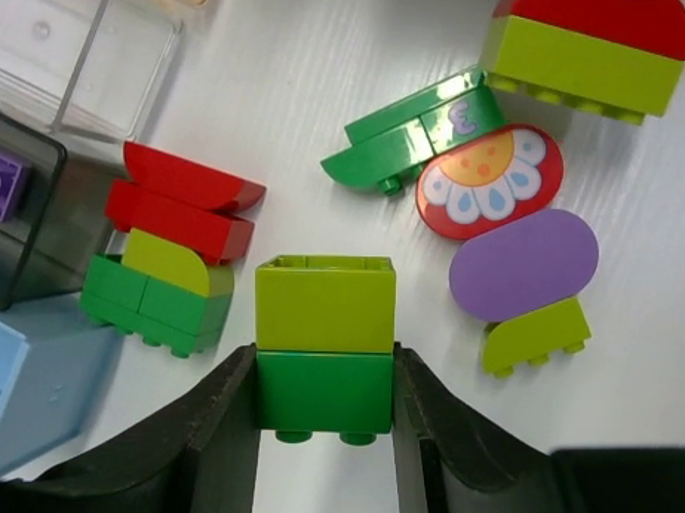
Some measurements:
[request] For this image, determine the depth of point (282, 392). Tell me briefly.
[reply] Maybe 0.133 meters.
[request] Tell me the distance between the camera and point (521, 205). Tell me briefly.
[reply] Roughly 0.244 meters.
[request] What distance is point (17, 495) from the camera at? Tell me briefly.
[reply] Close to 0.042 meters.
[request] Is point (581, 498) in front of point (6, 178), as seen from the camera? Return a boolean.
[reply] true
